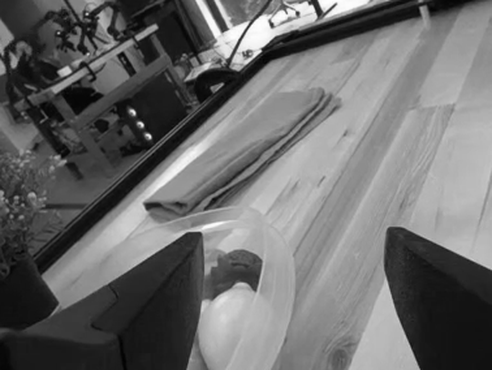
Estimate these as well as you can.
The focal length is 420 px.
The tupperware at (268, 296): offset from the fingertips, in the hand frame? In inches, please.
left by 0.1 inches, down by 3.3 inches, forward by 3.7 inches
